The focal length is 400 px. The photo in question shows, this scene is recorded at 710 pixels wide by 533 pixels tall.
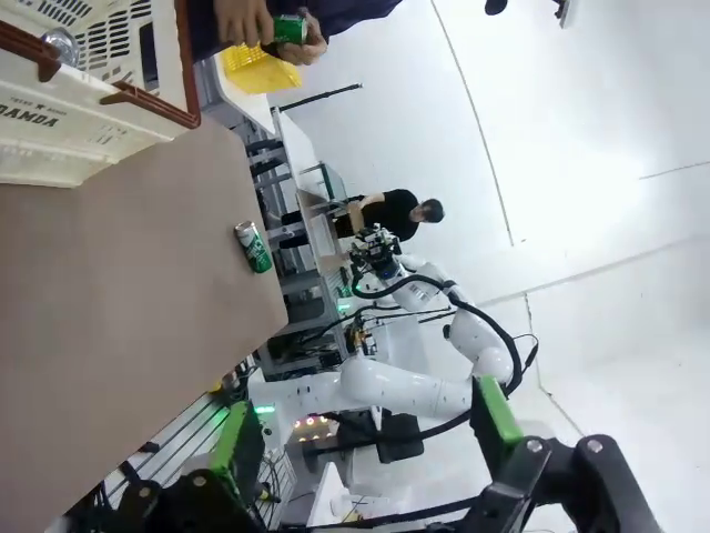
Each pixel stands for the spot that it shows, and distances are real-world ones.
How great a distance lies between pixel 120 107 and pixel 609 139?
12.790 ft

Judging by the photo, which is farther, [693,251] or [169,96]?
[693,251]

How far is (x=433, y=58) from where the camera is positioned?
3.173m

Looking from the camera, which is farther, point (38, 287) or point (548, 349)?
point (548, 349)

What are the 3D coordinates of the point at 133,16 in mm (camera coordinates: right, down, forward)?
(-279, -335, 389)

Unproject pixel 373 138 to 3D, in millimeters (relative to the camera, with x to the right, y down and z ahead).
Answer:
(211, -1205, 3402)

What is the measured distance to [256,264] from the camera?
41.53 inches

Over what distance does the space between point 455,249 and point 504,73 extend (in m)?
1.664

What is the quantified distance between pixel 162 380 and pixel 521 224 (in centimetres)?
335.6

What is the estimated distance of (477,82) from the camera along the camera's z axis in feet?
10.341

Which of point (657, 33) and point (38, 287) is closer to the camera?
point (38, 287)

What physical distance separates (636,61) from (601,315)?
8.326 feet

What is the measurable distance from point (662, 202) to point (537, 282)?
61.17 inches

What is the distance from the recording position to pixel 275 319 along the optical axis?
116.5cm

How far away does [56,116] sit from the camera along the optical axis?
0.245m

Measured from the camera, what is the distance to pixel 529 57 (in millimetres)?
3006

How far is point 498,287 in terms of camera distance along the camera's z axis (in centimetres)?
347.3

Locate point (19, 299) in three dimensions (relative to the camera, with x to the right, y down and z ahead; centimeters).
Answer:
(-36.6, 2.7, 33.9)

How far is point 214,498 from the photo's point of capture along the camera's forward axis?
0.092 metres

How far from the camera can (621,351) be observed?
3.317 metres

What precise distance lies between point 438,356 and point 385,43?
2.883m
